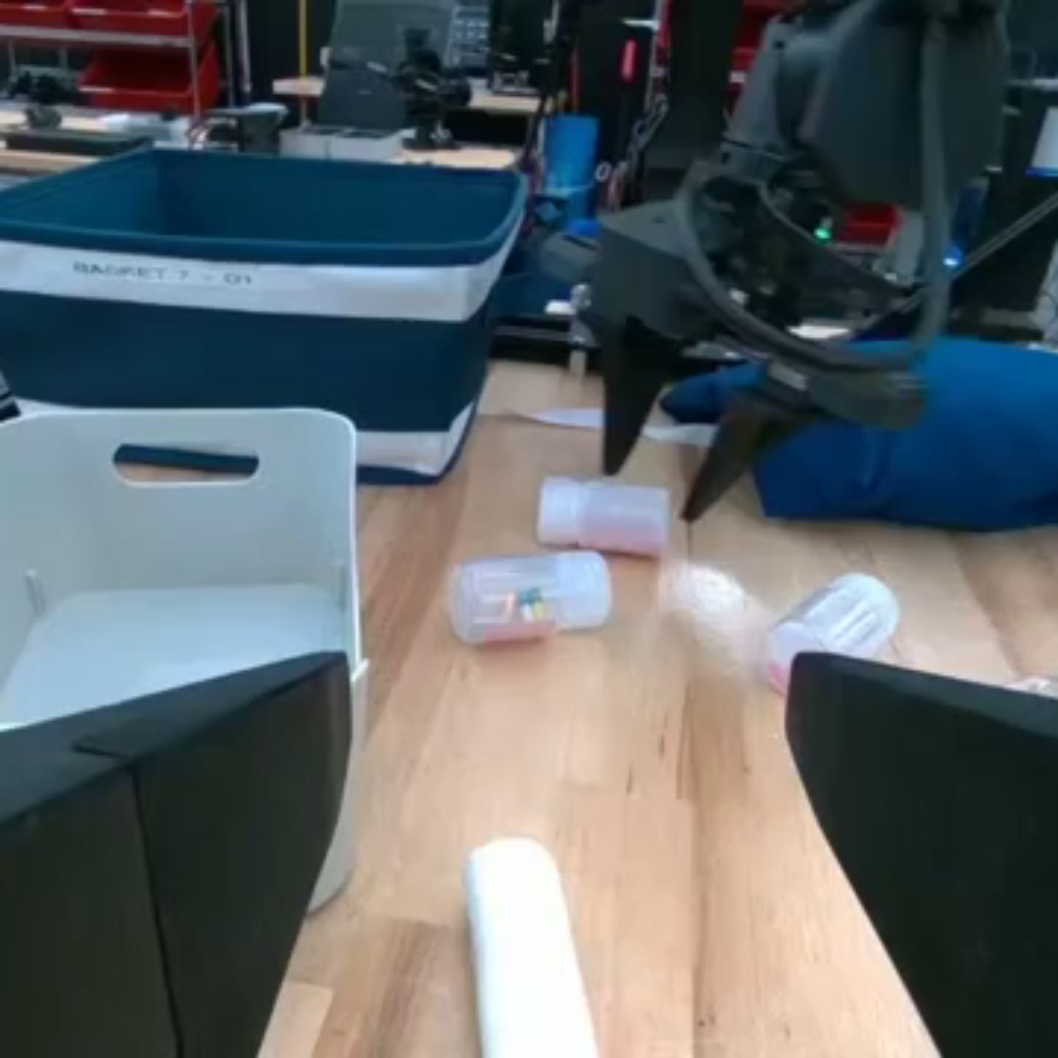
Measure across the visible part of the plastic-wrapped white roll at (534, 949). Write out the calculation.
Physical span: about 2.4 cm
Edges: (474, 957), (570, 945)
Apparent span = sqrt((570 - 474)^2 + (957 - 945)^2) = 97 px
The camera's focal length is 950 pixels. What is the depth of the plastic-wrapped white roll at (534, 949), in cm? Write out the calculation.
Depth = focal length * physical span / apparent span = 950 * 2.4 / 97 = 23.5 cm
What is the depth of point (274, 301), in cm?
45.0
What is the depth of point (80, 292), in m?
0.460
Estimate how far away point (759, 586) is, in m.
0.439
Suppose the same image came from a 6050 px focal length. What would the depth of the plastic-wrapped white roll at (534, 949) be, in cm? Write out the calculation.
Depth = focal length * physical span / apparent span = 6050 * 2.4 / 97 = 149.7 cm
